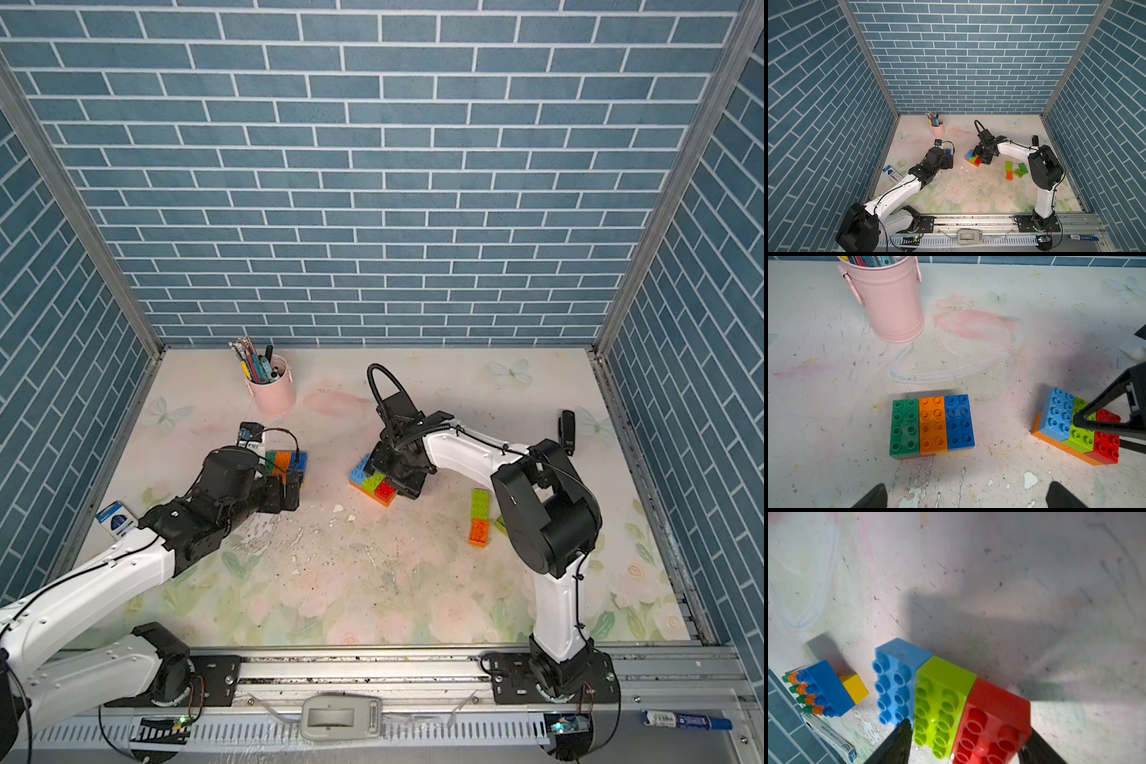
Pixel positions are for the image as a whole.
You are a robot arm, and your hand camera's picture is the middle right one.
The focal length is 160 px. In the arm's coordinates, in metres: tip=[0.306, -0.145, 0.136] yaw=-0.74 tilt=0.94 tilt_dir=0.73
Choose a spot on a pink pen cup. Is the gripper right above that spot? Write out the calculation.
Pink pen cup: at (890, 297)
Spot straight below the gripper: (953, 482)
Gap right in the picture ≈ -0.098 m
Gap up in the picture ≈ 0.211 m
Picture right, in the arm's axes = (cos(yaw), sin(yaw)) = (cos(-0.74), sin(-0.74)) = (0.738, -0.674)
Picture up, in the arm's axes = (-sin(yaw), cos(yaw)) = (0.674, 0.738)
Move = gap right × picture right + gap up × picture up = -0.098 × (0.738, -0.674) + 0.211 × (0.674, 0.738) = (0.070, 0.222) m
Target = tip + move = (0.306, -0.145) + (0.070, 0.222) = (0.376, 0.077) m
Distance to move = √(0.070² + 0.222²) = 0.233 m
Lined up (within 0.02 m)? 0.233 ≥ 0.02, so no
